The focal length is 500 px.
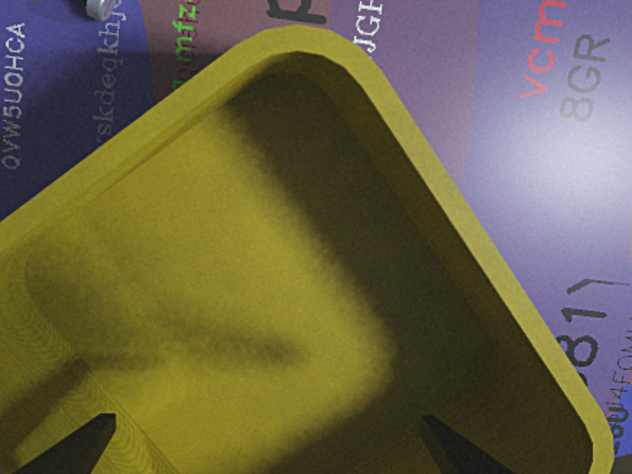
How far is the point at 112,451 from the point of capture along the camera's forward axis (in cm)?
15.9

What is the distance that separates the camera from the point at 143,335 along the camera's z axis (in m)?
0.17

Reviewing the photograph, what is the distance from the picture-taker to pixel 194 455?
186 millimetres

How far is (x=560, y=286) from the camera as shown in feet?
0.62

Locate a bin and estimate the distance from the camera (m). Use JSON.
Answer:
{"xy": [252, 304], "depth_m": 0.174}

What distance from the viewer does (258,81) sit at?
0.16 m

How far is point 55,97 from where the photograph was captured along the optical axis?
152 mm

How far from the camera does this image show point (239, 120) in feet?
0.52

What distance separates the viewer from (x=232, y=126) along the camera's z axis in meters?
0.16
